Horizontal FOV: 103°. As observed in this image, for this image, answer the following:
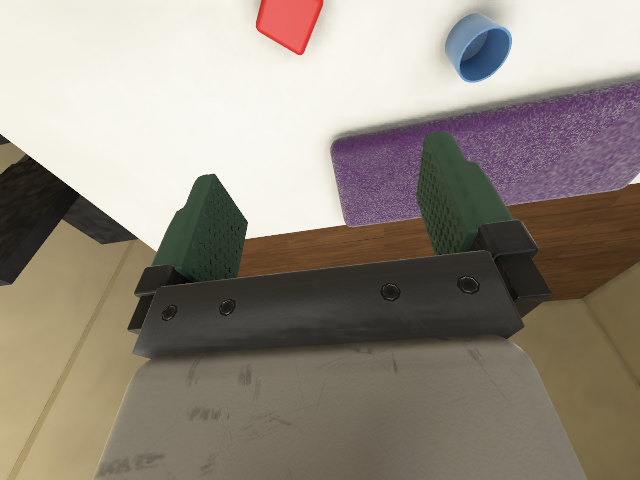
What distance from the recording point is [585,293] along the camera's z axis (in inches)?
122.54

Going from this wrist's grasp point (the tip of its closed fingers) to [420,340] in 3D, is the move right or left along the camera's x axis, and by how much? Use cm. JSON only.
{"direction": "right", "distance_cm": 2.2}

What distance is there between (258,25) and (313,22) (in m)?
0.076

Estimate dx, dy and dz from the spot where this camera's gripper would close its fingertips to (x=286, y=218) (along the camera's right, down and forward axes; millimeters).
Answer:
(-101, -37, 636)

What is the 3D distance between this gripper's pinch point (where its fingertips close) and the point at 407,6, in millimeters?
429

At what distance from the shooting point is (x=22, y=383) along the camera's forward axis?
1201 mm

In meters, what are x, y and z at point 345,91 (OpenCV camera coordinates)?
(0.048, -0.277, 0.476)

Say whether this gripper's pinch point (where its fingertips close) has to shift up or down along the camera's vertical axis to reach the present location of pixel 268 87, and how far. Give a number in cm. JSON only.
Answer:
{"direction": "up", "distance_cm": 25.3}

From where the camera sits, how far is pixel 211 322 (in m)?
0.067

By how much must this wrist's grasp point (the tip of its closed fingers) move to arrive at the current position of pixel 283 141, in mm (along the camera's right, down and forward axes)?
(-80, -188, 429)

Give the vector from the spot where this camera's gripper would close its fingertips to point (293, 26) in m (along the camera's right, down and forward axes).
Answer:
(-0.037, -0.269, 0.226)

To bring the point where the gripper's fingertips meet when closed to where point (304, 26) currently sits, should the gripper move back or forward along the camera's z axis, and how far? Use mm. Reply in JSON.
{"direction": "forward", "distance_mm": 226}

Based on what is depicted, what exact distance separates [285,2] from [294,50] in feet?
0.176

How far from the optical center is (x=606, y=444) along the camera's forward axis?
247.4 cm

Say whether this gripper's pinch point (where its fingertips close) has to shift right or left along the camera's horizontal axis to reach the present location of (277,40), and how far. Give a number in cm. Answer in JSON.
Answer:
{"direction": "left", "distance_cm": 6.2}

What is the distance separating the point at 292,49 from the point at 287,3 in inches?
2.01

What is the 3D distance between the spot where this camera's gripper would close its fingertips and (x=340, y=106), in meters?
0.439

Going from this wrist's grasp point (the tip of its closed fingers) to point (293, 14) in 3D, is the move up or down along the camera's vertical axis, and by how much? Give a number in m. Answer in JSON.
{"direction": "up", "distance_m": 0.277}

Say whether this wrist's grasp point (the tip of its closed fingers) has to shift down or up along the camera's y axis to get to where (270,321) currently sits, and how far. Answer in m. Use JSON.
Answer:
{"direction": "down", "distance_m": 0.048}

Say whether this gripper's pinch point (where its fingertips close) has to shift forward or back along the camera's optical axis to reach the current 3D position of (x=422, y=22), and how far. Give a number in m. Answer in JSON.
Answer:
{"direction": "forward", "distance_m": 0.267}
